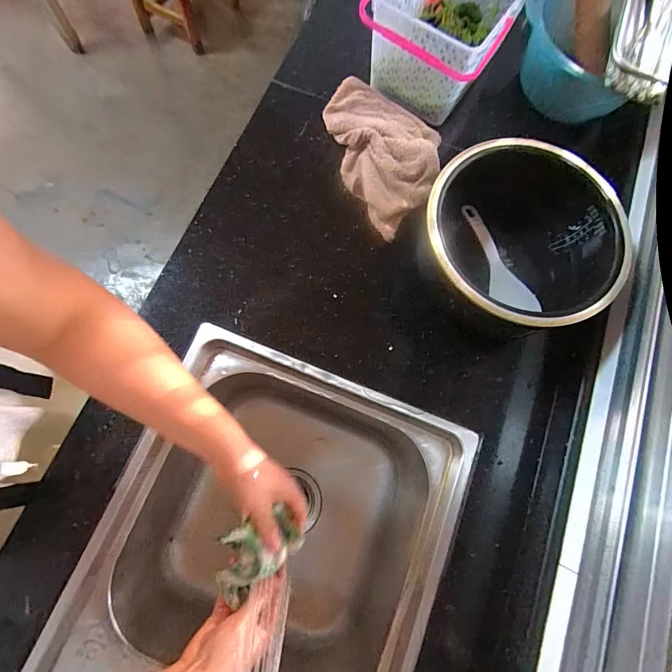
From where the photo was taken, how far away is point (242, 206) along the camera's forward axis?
1.834 feet

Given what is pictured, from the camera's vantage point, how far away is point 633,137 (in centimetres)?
61.9

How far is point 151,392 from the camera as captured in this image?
0.35 metres

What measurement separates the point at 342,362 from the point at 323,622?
0.40 m

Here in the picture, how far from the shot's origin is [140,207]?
141.8 centimetres

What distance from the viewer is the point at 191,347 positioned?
0.49 meters

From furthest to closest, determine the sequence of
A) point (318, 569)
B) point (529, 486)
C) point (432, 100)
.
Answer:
1. point (318, 569)
2. point (432, 100)
3. point (529, 486)

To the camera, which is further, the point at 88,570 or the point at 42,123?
the point at 42,123

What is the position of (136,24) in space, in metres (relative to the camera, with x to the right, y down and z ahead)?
(-0.871, -1.358, 1.622)

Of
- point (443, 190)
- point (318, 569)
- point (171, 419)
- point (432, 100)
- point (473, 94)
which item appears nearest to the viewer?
point (171, 419)

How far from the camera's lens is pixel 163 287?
0.51 meters

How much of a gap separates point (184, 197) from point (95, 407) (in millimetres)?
1231

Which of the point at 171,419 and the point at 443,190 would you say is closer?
the point at 171,419

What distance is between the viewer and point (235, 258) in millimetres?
533

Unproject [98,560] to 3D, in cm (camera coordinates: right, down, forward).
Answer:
(-28.2, 26.6, 44.1)

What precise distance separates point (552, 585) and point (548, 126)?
2.221 feet

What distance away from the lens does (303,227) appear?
550 millimetres

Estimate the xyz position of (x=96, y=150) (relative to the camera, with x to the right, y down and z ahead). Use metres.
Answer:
(-0.912, -0.705, 1.419)

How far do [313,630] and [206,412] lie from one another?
0.41 meters

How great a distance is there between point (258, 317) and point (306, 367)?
9.8 centimetres

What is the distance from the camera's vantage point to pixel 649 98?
49.2 cm

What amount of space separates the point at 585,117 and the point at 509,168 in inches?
9.76

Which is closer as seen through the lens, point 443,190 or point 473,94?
point 443,190
